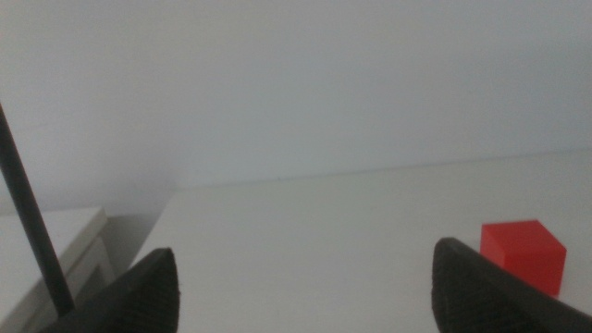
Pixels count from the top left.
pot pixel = Can't see any pot
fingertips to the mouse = Mouse not visible
thin dark rod (x, y) = (31,217)
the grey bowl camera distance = Not in this picture
